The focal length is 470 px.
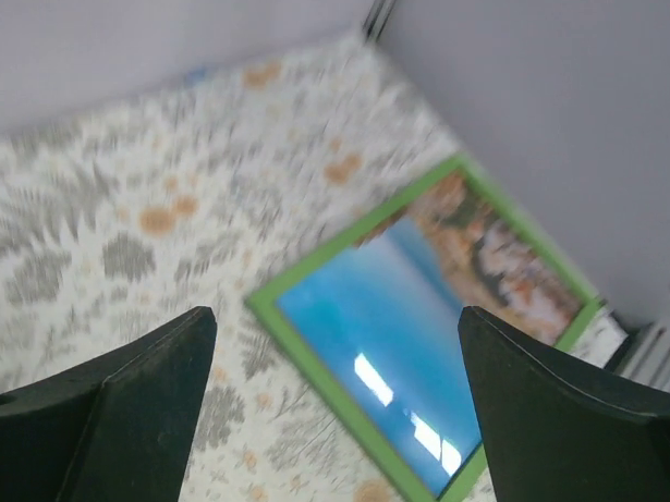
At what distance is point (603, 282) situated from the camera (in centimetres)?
80.2

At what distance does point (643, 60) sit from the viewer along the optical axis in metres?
0.605

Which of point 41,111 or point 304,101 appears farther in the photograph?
point 304,101

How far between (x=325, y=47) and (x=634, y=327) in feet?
2.342

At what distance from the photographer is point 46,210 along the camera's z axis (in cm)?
54.4

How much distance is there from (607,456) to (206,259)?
0.548m

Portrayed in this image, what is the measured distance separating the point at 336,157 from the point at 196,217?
23.2cm

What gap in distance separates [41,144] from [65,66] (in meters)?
0.100

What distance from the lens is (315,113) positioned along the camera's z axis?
2.421 feet

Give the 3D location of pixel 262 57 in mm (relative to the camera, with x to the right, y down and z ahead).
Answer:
(-118, -313, 758)

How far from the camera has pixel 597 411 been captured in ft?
0.225

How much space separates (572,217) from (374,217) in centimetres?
36.3

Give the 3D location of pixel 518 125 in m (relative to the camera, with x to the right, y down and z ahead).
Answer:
(0.309, -0.211, 0.780)

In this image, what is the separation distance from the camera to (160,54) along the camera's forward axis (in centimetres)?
62.4

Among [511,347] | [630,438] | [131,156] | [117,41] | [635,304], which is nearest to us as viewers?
[630,438]

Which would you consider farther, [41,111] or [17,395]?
[41,111]

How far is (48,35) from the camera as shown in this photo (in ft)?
1.639

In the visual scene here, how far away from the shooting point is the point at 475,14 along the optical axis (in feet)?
2.435

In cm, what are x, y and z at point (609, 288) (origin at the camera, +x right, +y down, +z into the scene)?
(47.8, 6.5, 79.8)

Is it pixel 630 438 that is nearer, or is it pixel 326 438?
pixel 630 438

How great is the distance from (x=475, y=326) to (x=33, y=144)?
0.620m

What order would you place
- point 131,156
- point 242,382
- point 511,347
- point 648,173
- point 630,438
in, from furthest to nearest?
point 648,173 → point 131,156 → point 242,382 → point 511,347 → point 630,438

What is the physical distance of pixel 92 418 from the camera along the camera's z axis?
0.076m
